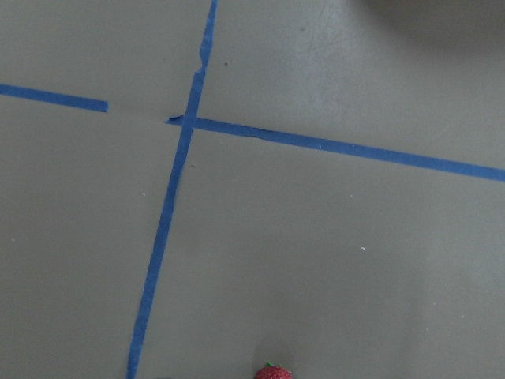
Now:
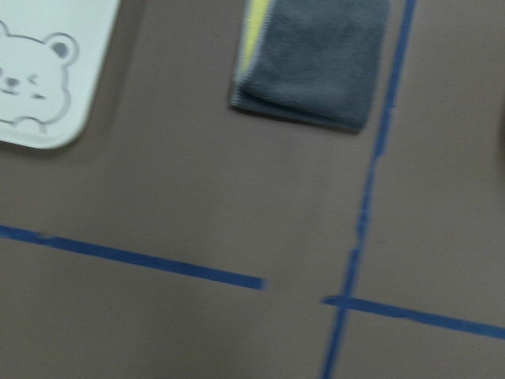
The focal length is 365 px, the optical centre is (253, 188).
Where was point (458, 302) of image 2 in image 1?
[306, 118]
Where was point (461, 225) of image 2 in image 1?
[308, 45]
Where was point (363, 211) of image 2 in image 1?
[208, 36]
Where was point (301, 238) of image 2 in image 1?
[146, 63]
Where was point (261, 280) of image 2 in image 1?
[106, 103]
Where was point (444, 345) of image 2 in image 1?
[292, 161]
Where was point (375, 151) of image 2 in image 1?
out of view
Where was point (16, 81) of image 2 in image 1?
out of view
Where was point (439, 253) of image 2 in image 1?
[286, 73]
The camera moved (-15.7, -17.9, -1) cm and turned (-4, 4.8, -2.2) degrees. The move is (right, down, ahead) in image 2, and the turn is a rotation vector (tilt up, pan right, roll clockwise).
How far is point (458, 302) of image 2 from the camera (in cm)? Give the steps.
In image 1: (306, 118)
Lens distortion: small
Corrected for the turn = (306, 118) rotated by (4, -4.8, 2.2) degrees = (279, 93)
Disparity in y = 93 - 302 = -209 px
Pixels from centre = 93 - 188 = -95 px
Depth = (focal length * move down - pixels from centre * move ahead) / disparity = (365 * (-17.9) - (-95) * (-1)) / (-209) = (-6533.5 - 95) / (-209) = -6628.5 / (-209) = 31.7 cm
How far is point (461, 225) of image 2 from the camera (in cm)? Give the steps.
In image 1: (308, 45)
Lens distortion: small
Corrected for the turn = (308, 45) rotated by (4, -4.8, 2.2) degrees = (284, 18)
Disparity in y = 18 - 225 = -207 px
Pixels from centre = 18 - 188 = -170 px
Depth = (focal length * move down - pixels from centre * move ahead) / disparity = (365 * (-17.9) - (-170) * (-1)) / (-207) = (-6533.5 - 170) / (-207) = -6703.5 / (-207) = 32.4 cm
